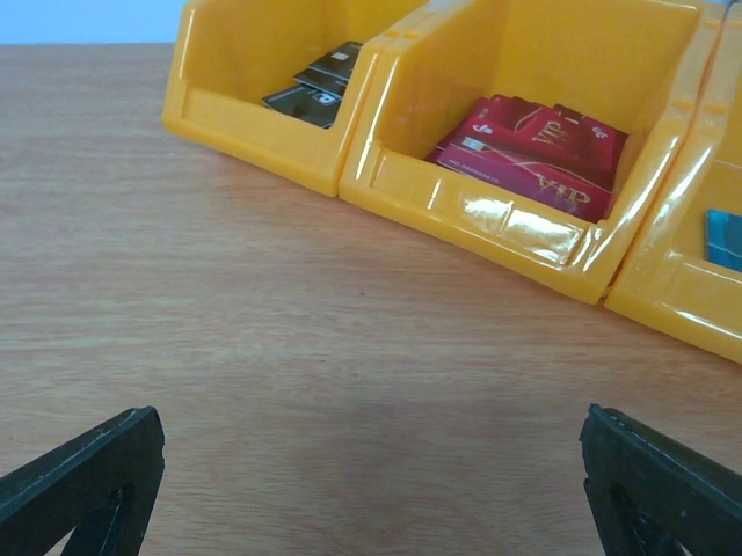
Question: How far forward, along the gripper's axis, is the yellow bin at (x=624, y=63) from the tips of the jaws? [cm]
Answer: 21.4 cm

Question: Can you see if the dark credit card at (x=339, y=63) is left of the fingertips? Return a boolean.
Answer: true

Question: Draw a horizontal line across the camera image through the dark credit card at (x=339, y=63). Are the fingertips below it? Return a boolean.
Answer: true

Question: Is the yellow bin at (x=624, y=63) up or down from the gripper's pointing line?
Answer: up

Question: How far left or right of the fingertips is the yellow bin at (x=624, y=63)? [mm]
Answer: 143 mm right

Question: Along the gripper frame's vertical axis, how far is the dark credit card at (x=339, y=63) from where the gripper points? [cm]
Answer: 6.7 cm up

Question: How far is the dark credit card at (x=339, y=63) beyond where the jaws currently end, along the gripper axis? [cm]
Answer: 28.6 cm

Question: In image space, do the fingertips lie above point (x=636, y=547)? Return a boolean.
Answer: true

